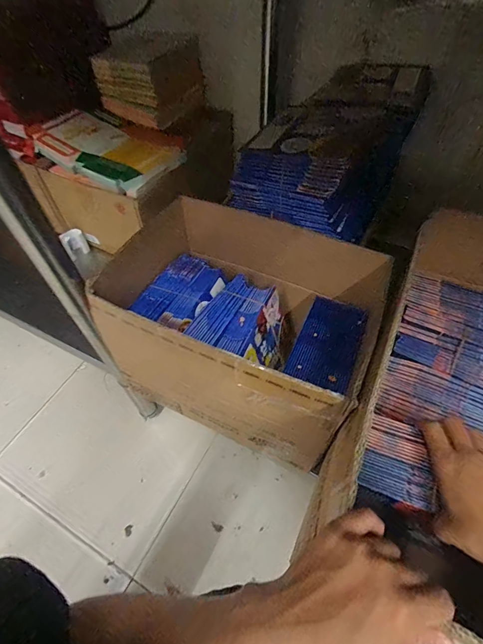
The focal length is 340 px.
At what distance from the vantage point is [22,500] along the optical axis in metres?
0.68

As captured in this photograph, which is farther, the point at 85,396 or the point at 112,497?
the point at 85,396

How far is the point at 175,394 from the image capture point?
0.54m

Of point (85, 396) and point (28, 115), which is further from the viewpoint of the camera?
point (85, 396)

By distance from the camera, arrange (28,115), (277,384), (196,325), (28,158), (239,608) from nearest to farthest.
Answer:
(239,608), (277,384), (196,325), (28,115), (28,158)

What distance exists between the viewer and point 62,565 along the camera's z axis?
2.018 feet

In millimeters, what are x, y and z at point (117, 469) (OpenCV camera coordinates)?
(-261, 309, 720)

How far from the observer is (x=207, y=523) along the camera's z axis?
2.143 feet

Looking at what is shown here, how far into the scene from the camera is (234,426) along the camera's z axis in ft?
1.68

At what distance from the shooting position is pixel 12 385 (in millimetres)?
848

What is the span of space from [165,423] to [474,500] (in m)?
0.61

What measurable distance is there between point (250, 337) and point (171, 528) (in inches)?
16.89

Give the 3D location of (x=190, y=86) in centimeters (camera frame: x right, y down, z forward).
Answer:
(-10.8, -49.7, 72.3)

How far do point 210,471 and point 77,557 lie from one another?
27.7 cm

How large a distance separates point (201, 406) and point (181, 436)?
27.0 centimetres

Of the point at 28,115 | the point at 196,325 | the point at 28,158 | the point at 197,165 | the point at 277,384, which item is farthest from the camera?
the point at 197,165

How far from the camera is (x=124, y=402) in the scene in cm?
78.4

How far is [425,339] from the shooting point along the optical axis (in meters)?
0.47

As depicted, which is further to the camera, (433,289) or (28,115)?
(28,115)

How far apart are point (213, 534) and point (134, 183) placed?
68.8 centimetres

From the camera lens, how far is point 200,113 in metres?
0.77

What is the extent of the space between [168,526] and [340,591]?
539mm

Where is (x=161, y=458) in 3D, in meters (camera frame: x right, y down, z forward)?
(-0.169, 0.288, 0.725)
